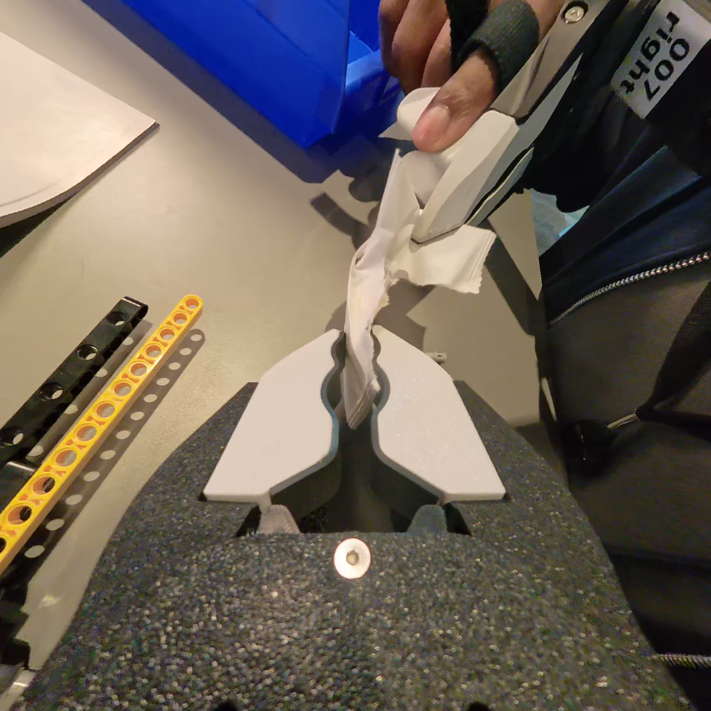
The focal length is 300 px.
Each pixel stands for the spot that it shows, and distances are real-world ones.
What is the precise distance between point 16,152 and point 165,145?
0.212 feet

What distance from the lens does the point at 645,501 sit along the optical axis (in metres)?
0.166

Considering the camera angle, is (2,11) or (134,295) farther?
(2,11)

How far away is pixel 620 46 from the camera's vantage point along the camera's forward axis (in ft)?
0.451

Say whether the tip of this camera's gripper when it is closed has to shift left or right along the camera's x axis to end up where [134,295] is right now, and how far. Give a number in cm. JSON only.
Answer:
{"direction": "left", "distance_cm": 10.1}

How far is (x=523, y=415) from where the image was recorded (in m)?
0.205

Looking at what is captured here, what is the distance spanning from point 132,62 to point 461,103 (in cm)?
20.6

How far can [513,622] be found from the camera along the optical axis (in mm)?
43

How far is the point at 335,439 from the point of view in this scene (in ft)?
0.252

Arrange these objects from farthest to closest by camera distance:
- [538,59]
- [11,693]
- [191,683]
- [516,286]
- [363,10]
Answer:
[363,10]
[516,286]
[538,59]
[11,693]
[191,683]

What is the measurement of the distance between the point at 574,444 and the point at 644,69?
0.214 metres

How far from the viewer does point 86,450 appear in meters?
0.093

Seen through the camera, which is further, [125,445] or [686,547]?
[686,547]

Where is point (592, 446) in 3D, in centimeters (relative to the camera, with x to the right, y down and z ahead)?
(15.5, 5.9, 19.5)

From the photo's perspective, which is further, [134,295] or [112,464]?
[134,295]

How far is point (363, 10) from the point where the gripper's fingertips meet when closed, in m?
0.345

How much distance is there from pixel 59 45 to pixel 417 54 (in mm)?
200

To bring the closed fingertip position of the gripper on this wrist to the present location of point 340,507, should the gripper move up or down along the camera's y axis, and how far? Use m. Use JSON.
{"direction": "down", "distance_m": 0.080}

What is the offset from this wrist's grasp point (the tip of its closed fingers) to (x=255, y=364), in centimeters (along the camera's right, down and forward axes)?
(-4.9, 1.4, 0.3)

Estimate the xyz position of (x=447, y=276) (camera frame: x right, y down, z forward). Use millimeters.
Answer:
(43, -37, 139)

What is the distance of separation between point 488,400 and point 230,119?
25.3 cm

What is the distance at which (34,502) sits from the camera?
85 mm

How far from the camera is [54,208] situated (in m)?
0.137

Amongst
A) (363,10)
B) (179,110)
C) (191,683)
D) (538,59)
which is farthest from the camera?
(363,10)

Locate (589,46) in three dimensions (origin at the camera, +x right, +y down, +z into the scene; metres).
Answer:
(0.093, -0.123, 0.119)

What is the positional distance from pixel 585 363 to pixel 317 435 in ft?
0.728

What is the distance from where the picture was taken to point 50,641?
92mm
